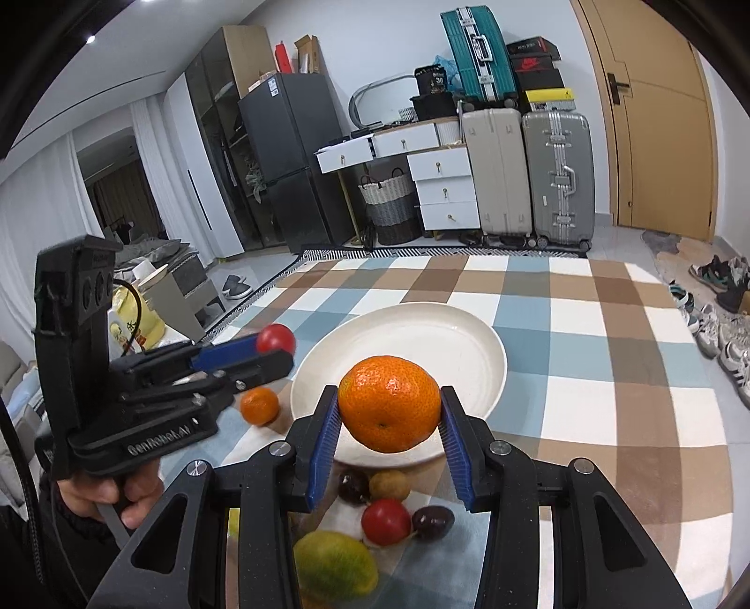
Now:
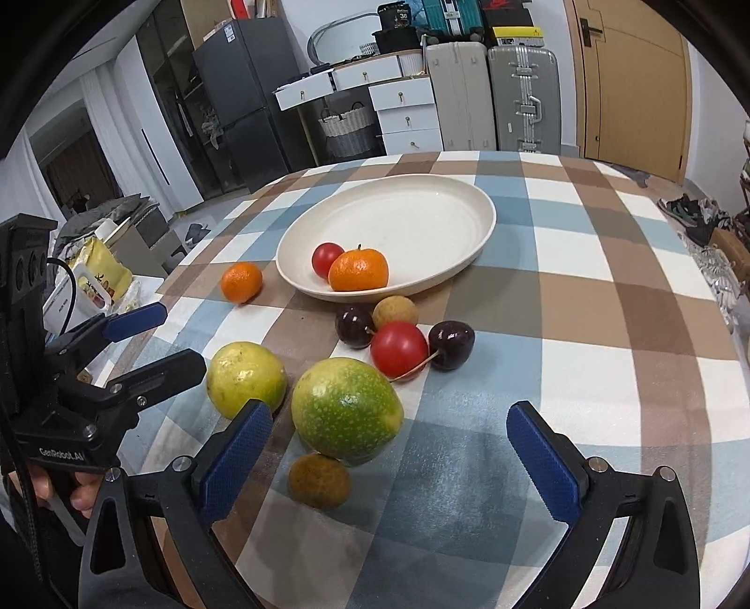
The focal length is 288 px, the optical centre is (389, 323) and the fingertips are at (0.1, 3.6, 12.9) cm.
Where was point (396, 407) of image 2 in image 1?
[370, 580]
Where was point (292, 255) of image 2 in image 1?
[309, 386]
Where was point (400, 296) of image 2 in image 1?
[394, 472]
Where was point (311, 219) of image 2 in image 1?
[331, 345]
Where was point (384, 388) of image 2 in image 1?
[361, 566]
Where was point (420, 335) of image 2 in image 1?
[405, 514]
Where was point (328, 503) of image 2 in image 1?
out of view
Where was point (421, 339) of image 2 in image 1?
[405, 519]
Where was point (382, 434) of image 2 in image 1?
[356, 595]
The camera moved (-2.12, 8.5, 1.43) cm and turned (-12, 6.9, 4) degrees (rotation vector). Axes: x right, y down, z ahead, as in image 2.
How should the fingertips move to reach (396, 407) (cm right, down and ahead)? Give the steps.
In image 1: (370, 580)
Lens distortion: too large to triangulate
Depth ≈ 13.4 cm
Right of the camera = (x - centre x) * depth / focal length = (396 - 389) * 13.4 / 288 = 0.3 cm
Down from the camera = (y - centre y) * depth / focal length = (407 - 323) * 13.4 / 288 = 3.9 cm
From the fingertips = (right, down, depth) - fingertips = (0.3, 3.9, 13.4) - (0.1, 3.6, 12.9) = (0.2, 0.3, 0.5) cm
Between the fingers? yes
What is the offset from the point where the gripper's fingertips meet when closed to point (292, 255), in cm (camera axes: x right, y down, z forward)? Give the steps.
In image 1: (309, 386)
Lens distortion: too large to triangulate
Depth ≈ 28.0 cm
Right of the camera ≈ -10.0 cm
Down from the camera ≈ -7.1 cm
From the fingertips = (right, down, depth) - fingertips = (-10.0, -7.1, 28.0) - (0.1, 3.6, 12.9) = (-10.1, -10.7, 15.1) cm
Between the fingers? no
